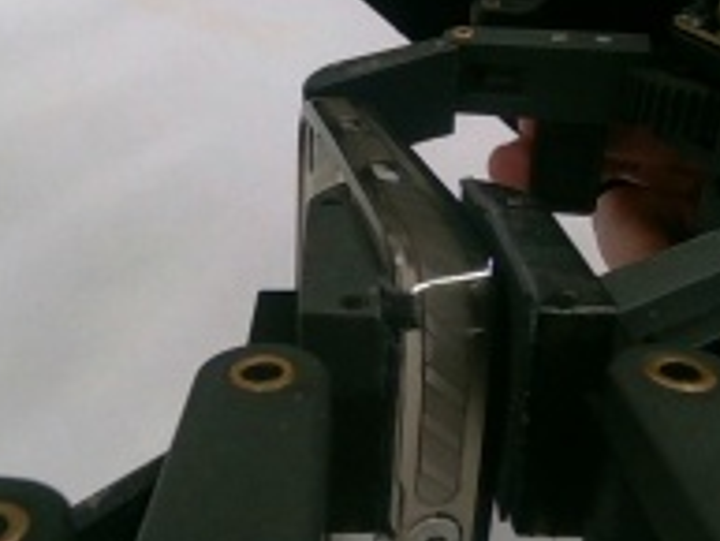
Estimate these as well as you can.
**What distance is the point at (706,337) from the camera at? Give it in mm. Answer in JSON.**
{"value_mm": 110}

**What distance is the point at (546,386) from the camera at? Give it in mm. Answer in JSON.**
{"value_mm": 81}

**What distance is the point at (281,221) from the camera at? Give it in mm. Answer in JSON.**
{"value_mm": 338}

